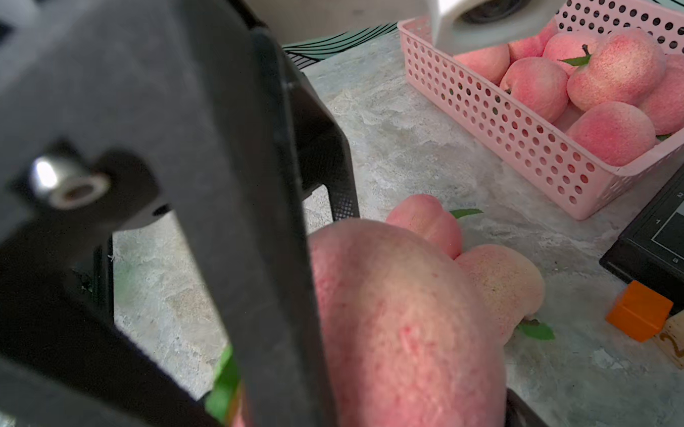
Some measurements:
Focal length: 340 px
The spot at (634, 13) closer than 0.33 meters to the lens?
No.

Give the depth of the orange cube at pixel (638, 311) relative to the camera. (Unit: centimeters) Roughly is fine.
About 26 centimeters.

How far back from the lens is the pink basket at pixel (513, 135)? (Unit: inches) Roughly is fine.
I'd estimate 14 inches.

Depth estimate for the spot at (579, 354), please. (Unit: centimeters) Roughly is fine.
The depth is 27 centimeters.

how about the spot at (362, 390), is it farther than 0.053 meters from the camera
Yes.

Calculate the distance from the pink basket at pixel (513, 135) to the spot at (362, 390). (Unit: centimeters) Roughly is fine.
Best guess: 37 centimeters.

